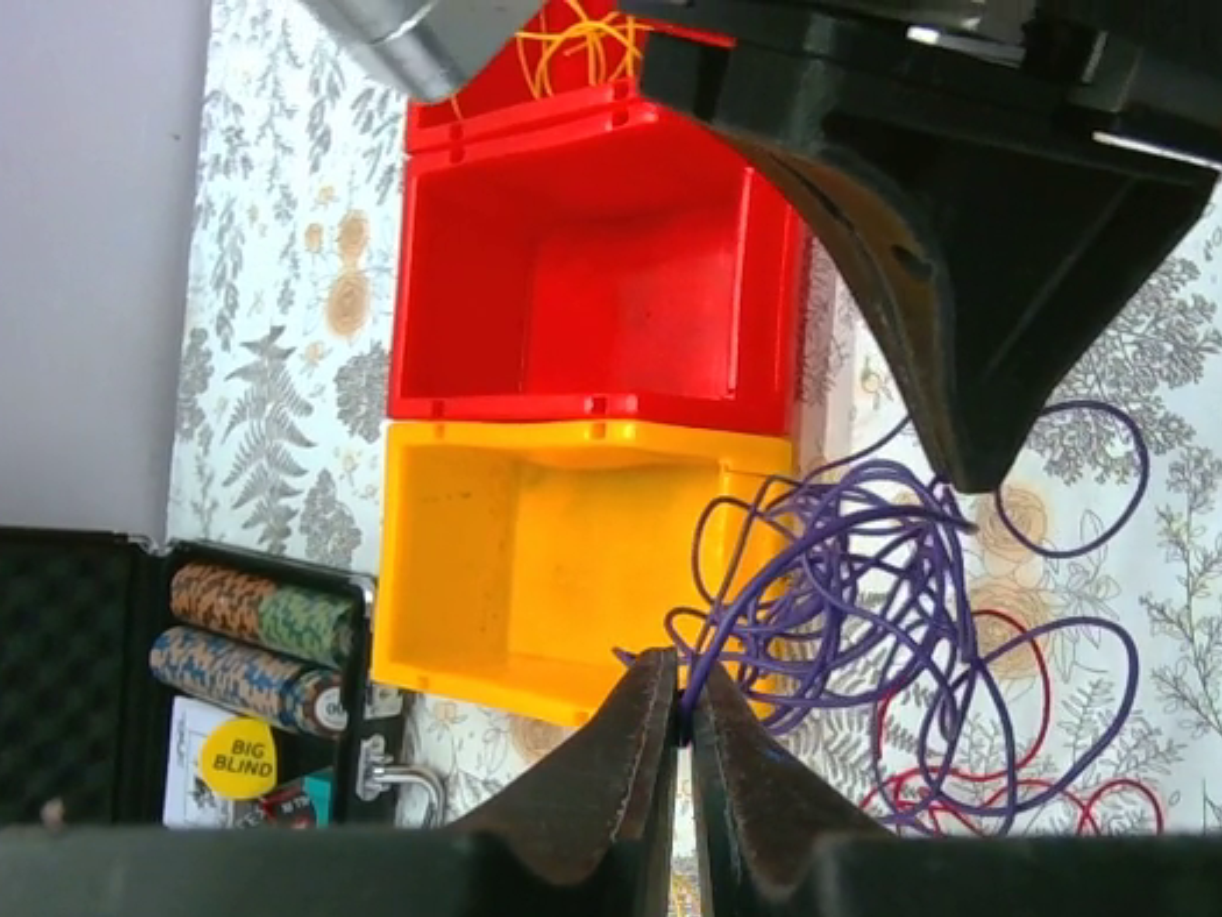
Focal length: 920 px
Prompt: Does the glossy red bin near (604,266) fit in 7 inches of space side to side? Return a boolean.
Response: true

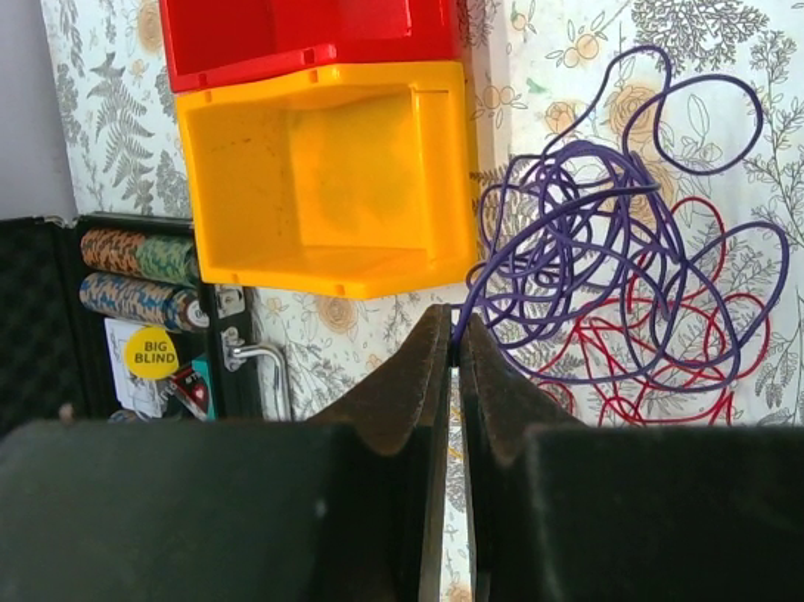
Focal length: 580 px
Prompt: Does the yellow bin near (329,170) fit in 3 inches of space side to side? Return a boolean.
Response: false

